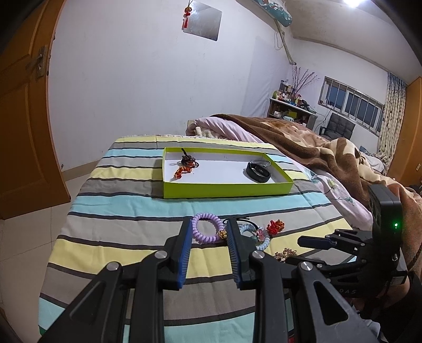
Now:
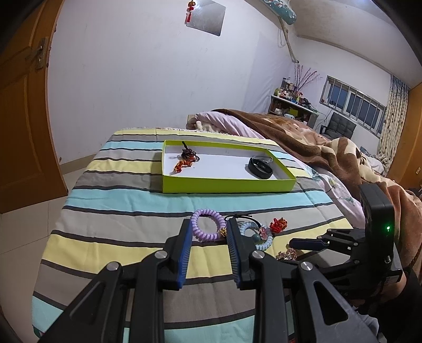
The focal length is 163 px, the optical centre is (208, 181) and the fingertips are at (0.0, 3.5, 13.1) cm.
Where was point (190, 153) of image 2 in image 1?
[189, 160]
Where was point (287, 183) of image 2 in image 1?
[285, 186]
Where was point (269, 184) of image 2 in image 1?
[267, 187]
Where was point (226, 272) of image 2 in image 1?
[225, 272]
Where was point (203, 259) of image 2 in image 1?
[202, 260]
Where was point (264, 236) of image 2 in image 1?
[261, 238]
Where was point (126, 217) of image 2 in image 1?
[129, 221]
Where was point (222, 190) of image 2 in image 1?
[221, 194]
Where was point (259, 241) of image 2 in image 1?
[256, 242]
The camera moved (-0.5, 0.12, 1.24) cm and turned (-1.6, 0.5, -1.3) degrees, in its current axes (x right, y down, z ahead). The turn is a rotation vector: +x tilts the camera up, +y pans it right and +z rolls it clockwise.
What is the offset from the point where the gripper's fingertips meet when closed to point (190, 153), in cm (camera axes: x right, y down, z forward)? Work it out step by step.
Same point in image 1: (189, 160)
Lens distortion: small
Without the rotation = (189, 160) rotated by (1.6, -0.5, 1.3) degrees = (188, 155)
Shift in x = 188 − 190 = -2 px, too small to triangulate
Depth by eye ≈ 36.0 cm
Right of the camera = (x − centre x) × depth / focal length = (190 − 208) × 36.0 / 163 = -4.0 cm
Down from the camera = (y − centre y) × depth / focal length = (153 − 181) × 36.0 / 163 = -6.2 cm
Offset = (right, down, depth) − fingertips = (-4.0, -6.2, 36.0) − (0.0, 3.5, 13.1) = (-4.0, -9.7, 22.9) cm
Would closing now pinch that exact spot? no
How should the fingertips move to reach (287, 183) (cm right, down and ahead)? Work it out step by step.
Same point in image 1: (285, 186)
Lens distortion: small
Without the rotation = (285, 186) rotated by (1.6, -0.5, 1.3) degrees = (283, 183)
Shift in x = 283 − 287 = -4 px, too small to triangulate
Depth by eye ≈ 31.6 cm
Right of the camera ≈ 16.9 cm
Down from the camera ≈ 0.4 cm
Offset = (right, down, depth) − fingertips = (16.9, 0.4, 31.6) − (0.0, 3.5, 13.1) = (16.9, -3.1, 18.5) cm
Would closing now pinch that exact spot? no
